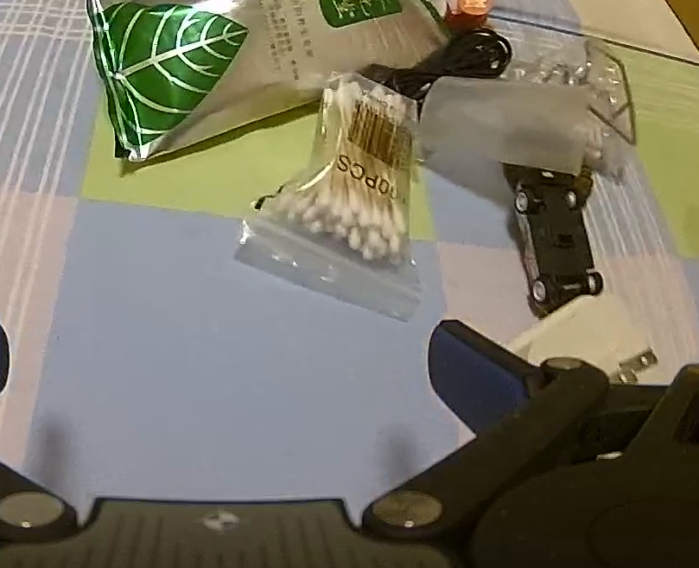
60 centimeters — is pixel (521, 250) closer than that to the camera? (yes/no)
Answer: Yes
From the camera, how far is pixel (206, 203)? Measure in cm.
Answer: 25.3 centimeters
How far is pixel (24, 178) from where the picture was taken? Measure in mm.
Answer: 234 millimeters
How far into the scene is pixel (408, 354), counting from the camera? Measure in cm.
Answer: 24.6 centimeters
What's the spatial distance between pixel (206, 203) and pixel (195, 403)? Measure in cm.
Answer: 8.3 centimeters
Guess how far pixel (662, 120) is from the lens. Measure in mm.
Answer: 373 millimeters
